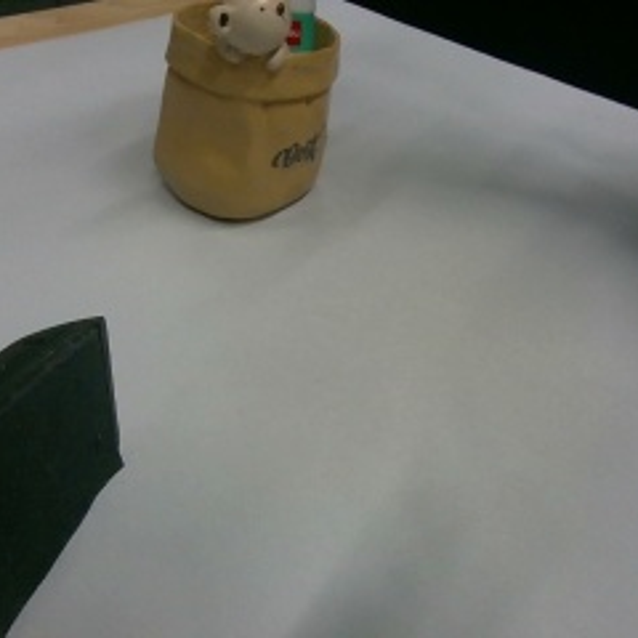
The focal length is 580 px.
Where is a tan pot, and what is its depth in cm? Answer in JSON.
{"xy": [243, 115], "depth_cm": 23.9}
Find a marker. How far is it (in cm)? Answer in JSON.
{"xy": [307, 33], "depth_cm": 26.3}
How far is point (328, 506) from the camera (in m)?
0.177
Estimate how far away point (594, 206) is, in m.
0.352
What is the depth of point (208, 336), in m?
0.219
